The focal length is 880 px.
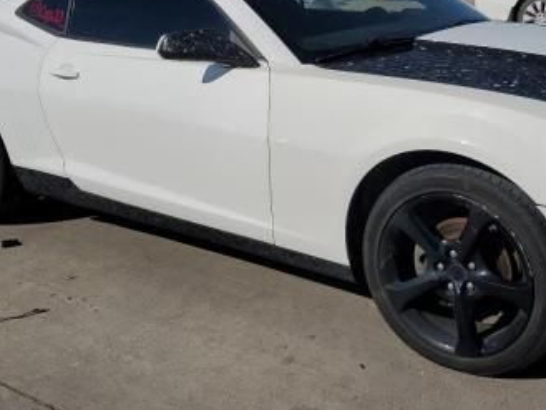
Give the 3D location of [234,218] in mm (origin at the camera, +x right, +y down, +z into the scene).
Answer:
(-150, 52, 3593)

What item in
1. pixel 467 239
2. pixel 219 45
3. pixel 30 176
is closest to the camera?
pixel 467 239

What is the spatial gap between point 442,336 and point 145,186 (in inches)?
59.2

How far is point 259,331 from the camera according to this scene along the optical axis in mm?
3536

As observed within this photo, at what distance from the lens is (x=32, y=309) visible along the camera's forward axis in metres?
3.89

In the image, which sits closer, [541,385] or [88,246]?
[541,385]

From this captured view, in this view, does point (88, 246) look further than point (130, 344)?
Yes

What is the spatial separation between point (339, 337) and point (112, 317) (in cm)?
97

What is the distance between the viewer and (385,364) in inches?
126

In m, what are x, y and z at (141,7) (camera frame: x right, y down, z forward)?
(-0.58, -0.88, 3.98)

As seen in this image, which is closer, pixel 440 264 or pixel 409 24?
pixel 440 264

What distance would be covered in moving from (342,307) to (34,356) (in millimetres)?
1207

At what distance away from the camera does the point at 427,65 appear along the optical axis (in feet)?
10.6

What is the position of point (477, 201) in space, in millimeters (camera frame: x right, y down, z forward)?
(660, -10, 2813)

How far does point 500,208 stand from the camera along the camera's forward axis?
2.76m

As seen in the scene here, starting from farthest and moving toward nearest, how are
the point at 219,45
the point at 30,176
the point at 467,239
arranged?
the point at 30,176
the point at 219,45
the point at 467,239

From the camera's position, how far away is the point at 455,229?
3.01 metres

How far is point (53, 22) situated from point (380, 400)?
2476mm

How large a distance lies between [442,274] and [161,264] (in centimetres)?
165

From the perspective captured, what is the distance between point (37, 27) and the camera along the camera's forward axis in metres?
4.40

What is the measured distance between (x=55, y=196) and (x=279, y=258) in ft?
4.59

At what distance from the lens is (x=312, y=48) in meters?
3.45

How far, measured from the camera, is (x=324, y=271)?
11.3 feet
